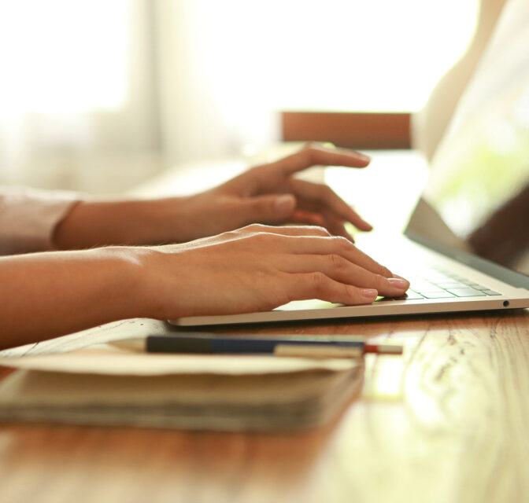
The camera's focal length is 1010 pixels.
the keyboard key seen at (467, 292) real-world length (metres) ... 0.026
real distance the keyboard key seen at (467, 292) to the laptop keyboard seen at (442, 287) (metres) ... 0.023
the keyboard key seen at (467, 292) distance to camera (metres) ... 0.693
